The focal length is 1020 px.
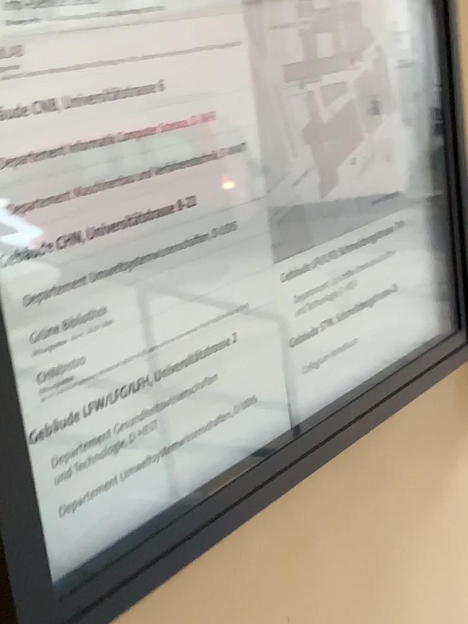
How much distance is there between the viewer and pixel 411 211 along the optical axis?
1.49 m

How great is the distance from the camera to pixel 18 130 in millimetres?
897

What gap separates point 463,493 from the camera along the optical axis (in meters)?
1.77

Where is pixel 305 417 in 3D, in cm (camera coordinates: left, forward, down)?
(-9, 131, 13)

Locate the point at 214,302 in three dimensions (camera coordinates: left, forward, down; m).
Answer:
(0.02, 1.14, -0.01)

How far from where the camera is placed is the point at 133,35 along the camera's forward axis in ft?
3.31

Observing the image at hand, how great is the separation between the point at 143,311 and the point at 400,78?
0.61 metres

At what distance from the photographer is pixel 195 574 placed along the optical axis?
1202 mm

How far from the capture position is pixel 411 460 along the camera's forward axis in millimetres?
1614

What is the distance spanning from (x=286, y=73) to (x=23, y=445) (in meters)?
0.57

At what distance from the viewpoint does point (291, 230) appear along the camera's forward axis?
126cm

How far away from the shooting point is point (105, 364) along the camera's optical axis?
1.01 m

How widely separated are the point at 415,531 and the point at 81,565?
78 cm

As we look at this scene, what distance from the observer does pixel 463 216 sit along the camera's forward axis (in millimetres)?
1692

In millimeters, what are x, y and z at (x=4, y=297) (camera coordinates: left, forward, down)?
(203, 897, -13)
